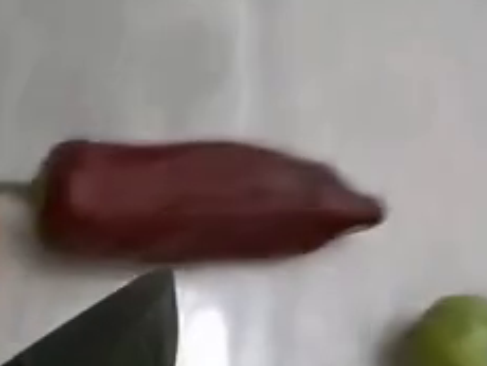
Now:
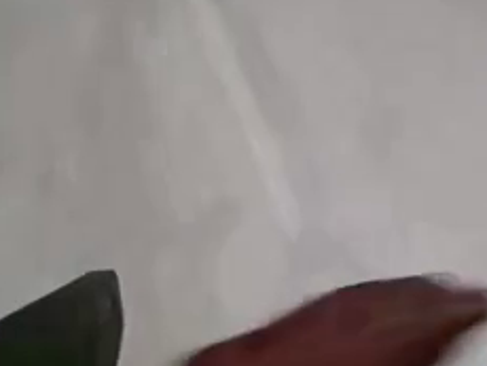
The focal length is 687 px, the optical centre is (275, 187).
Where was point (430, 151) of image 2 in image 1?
[380, 70]
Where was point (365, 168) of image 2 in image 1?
[312, 60]
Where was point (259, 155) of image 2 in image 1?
[216, 7]
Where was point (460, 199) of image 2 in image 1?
[389, 124]
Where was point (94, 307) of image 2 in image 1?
on the gripper
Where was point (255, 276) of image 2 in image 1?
[166, 112]
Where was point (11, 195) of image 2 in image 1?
out of view
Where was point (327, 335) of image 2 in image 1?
[210, 177]
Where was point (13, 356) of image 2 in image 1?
on the gripper
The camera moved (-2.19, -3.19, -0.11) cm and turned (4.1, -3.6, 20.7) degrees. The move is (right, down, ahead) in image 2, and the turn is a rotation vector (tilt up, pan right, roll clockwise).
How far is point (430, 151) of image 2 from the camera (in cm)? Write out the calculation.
Same point in image 1: (380, 70)
Lens distortion: small
Without the rotation = (380, 70) rotated by (-4.1, 3.6, -20.7) degrees = (383, 81)
Disparity in y = 81 - 151 = -70 px
Pixels from centre = 81 - 187 = -106 px
Depth = (focal length · move down - pixels from centre · move ahead) / disparity = (687 · (-3.19) - (-106) · (-0.11)) / (-70) = (-2191.53 - 11.66) / (-70) = -2203.19 / (-70) = 31.5 cm
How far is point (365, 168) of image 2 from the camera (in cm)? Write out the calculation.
Same point in image 1: (312, 60)
Lens distortion: small
Without the rotation = (312, 60) rotated by (-4.1, 3.6, -20.7) degrees = (316, 96)
Disparity in y = 96 - 168 = -72 px
Pixels from centre = 96 - 187 = -91 px
Depth = (focal length · move down - pixels from centre · move ahead) / disparity = (687 · (-3.19) - (-91) · (-0.11)) / (-72) = (-2191.53 - 10.01) / (-72) = -2201.54 / (-72) = 30.6 cm
